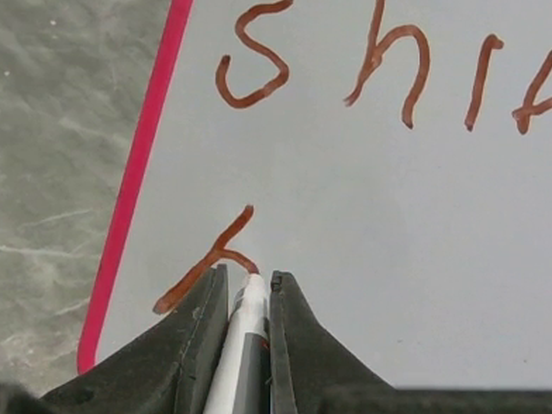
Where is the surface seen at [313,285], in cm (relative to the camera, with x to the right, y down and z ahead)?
(1.2, 2.6, 20.4)

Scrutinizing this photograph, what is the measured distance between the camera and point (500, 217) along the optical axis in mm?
206

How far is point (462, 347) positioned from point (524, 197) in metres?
0.056

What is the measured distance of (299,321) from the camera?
0.110m

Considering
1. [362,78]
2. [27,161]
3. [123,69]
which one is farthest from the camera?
[123,69]

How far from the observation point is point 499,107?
0.655ft

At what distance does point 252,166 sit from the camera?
0.195m

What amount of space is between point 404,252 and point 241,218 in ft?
0.184

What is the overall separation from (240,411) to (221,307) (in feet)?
0.124

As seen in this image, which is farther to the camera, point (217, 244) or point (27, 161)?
point (27, 161)

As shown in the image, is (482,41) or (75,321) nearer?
(482,41)

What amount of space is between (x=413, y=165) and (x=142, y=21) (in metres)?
0.209

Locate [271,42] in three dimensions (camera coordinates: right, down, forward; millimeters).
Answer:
(-2, -51, 189)

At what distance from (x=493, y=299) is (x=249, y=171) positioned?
9.5 centimetres

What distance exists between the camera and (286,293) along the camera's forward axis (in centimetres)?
12.7

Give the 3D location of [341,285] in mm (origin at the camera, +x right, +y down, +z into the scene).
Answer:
(22, 26, 205)

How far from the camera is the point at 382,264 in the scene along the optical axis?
205 millimetres

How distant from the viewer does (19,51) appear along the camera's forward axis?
30.8 cm

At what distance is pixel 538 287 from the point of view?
8.35 inches

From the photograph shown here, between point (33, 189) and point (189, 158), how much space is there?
0.111m

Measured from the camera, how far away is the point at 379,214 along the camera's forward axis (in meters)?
0.202

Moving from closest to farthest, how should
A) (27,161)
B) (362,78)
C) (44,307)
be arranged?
(362,78)
(44,307)
(27,161)
